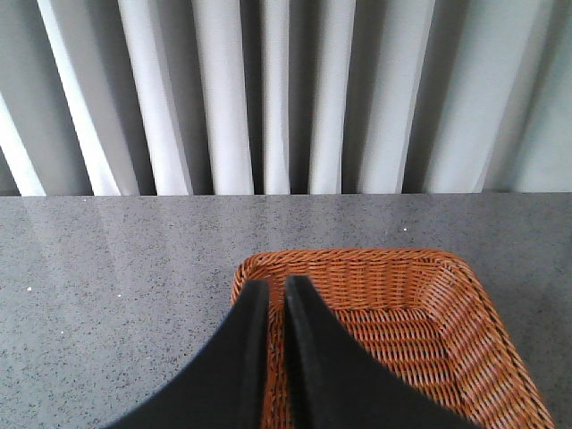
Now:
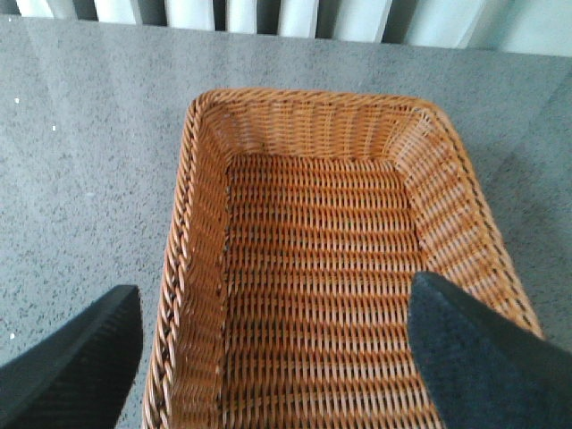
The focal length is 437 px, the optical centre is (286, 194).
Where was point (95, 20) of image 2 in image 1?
[154, 194]
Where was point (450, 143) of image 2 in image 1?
[474, 293]
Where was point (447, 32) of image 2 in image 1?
[460, 180]
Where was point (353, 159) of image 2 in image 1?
[387, 309]
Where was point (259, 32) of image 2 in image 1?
[292, 193]
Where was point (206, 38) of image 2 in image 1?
[247, 202]
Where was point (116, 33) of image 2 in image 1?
[172, 204]
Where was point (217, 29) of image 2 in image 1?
[256, 193]
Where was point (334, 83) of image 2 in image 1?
[362, 234]
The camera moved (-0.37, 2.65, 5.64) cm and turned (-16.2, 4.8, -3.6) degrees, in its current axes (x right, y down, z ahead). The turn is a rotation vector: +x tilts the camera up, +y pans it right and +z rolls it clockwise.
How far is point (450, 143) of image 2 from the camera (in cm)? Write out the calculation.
In image 1: (474, 293)
Lens distortion: small
Corrected for the turn = (474, 293) rotated by (16.2, -4.8, 3.6) degrees = (425, 176)
Disparity in y = 176 − 143 = 33 px
Pixels from centre = 176 − 194 = -18 px
Depth = (focal length × move down − pixels from centre × move ahead) / disparity = (437 × 2.65 − (-18) × 5.64) / 33 = (1158.05 − (-101.52)) / 33 = 1259.57 / 33 = 38.2 cm
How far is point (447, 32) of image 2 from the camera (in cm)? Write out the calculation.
In image 1: (460, 180)
Lens distortion: small
Corrected for the turn = (460, 180) rotated by (16.2, -4.8, 3.6) degrees = (430, 64)
Disparity in y = 64 − 32 = 32 px
Pixels from centre = 64 − 194 = -130 px
Depth = (focal length × move down − pixels from centre × move ahead) / disparity = (437 × 2.65 − (-130) × 5.64) / 32 = (1158.05 − (-733.2)) / 32 = 1891.25 / 32 = 59.1 cm
